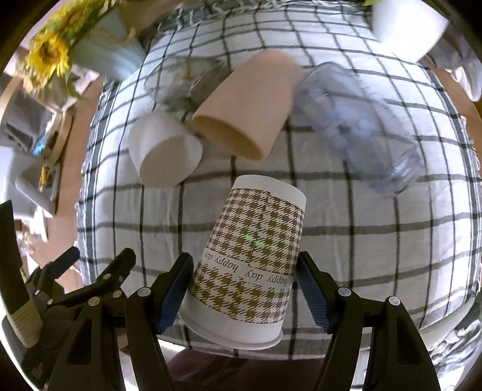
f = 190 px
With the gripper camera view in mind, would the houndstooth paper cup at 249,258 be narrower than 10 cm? Yes
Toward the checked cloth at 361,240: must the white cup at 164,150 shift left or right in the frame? Right
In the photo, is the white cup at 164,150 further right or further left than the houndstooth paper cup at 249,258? Left
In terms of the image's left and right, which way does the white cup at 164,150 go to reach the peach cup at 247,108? Right
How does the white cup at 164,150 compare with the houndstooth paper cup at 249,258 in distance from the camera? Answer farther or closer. Farther
